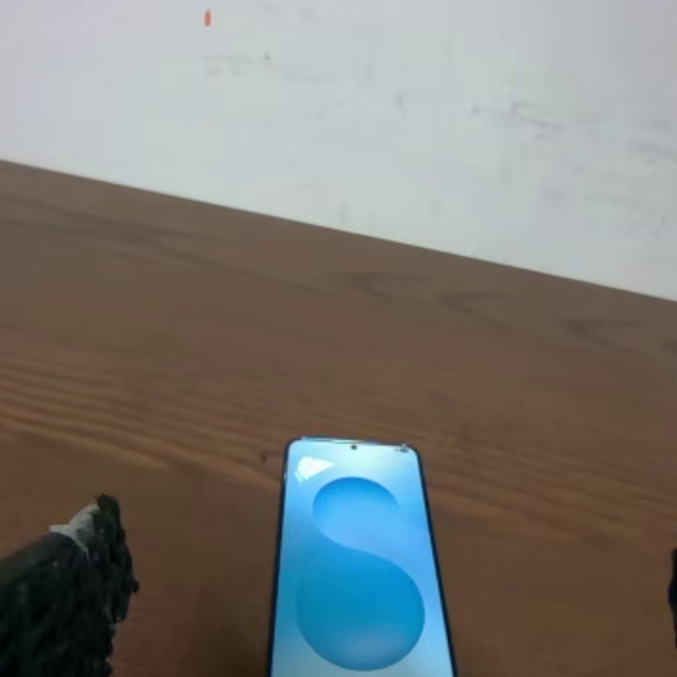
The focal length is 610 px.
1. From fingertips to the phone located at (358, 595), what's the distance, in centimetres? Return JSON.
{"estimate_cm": 18.9}
